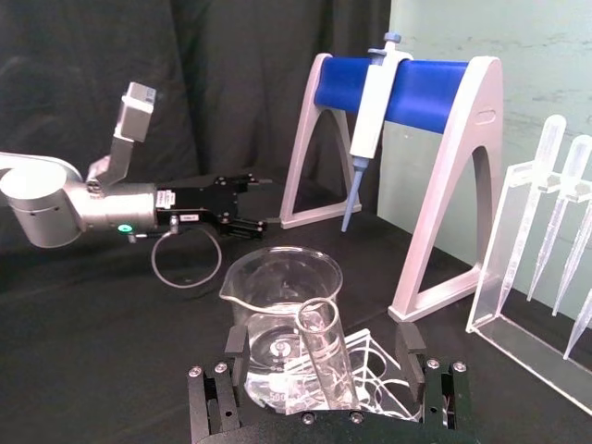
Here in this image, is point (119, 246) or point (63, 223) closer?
point (63, 223)

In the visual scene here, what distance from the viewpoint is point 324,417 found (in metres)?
0.101

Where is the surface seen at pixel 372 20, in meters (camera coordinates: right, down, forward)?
(0.175, -0.461, 0.825)

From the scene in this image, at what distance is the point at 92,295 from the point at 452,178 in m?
0.451

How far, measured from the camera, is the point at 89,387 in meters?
0.343

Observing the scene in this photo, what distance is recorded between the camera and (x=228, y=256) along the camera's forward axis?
0.545 m

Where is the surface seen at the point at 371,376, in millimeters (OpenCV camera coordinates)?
(72, 145, 342)

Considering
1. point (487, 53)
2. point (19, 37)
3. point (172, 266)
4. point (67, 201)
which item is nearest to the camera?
point (67, 201)

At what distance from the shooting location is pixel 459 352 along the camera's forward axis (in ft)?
1.229

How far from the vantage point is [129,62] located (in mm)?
711

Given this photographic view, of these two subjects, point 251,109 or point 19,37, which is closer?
point 19,37

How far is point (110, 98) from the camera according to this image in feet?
2.379

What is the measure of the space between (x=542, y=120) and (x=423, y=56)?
1.024ft

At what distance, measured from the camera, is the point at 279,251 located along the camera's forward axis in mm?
334

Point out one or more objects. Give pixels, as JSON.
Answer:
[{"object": "beaker", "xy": [277, 306]}, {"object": "test tube", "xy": [326, 351]}]

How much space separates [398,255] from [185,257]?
319mm

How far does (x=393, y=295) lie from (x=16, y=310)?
46.7 centimetres

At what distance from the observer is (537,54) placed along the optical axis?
0.637 m
